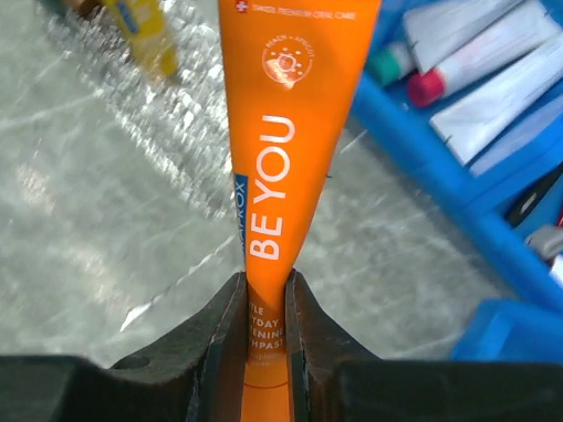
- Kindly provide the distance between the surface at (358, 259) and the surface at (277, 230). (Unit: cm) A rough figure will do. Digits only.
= 25
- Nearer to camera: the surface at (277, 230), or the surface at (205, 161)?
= surface at (277, 230)
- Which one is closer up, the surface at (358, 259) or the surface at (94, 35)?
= surface at (94, 35)
